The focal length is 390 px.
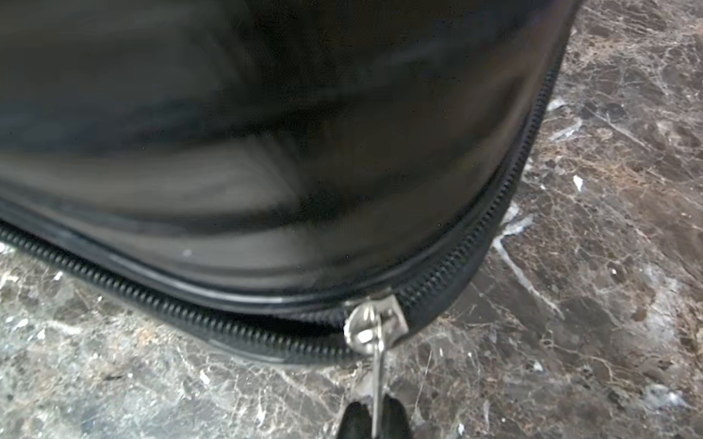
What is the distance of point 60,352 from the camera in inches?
7.59

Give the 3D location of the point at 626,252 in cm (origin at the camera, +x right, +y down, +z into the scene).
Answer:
(14.4, 1.6, 19.7)

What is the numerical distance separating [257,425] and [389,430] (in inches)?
4.60

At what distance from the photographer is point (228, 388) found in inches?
7.25

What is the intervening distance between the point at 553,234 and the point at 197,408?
191mm

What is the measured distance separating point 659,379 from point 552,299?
0.182 ft

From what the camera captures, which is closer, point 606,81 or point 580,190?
point 580,190

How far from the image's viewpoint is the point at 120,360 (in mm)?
190

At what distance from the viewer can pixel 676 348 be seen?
0.596 feet

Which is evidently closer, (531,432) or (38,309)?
(531,432)

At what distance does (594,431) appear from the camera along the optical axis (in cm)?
17.3

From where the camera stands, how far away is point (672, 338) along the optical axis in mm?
183

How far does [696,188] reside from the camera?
20.6 cm

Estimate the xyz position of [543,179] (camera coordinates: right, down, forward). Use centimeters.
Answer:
(10.8, -2.1, 21.2)

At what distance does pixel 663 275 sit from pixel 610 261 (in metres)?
0.027

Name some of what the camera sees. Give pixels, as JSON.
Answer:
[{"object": "zipper track", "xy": [120, 279]}, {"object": "slider", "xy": [373, 319]}]

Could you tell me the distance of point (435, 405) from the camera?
0.585 ft

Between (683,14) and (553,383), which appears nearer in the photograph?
(553,383)
